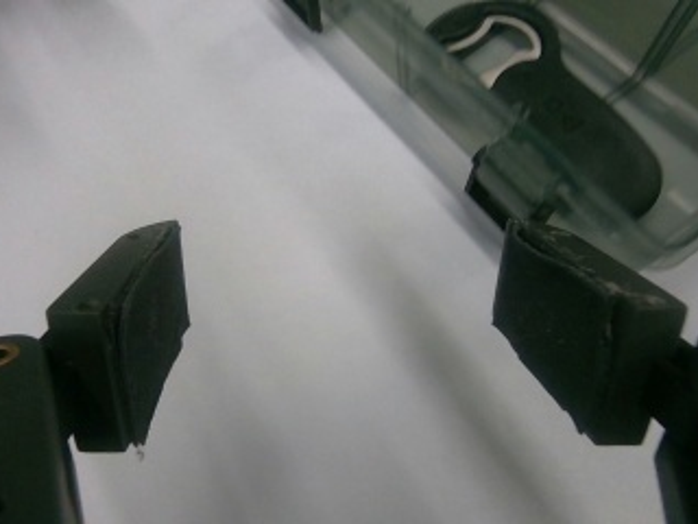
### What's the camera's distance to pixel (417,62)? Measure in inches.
6.1 inches

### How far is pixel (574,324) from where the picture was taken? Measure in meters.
0.082 meters

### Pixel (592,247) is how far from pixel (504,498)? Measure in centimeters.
8.3 centimeters

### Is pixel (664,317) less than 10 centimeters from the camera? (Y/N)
Y

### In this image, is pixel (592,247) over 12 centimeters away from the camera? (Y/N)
N

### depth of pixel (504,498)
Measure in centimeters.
13.6 centimeters

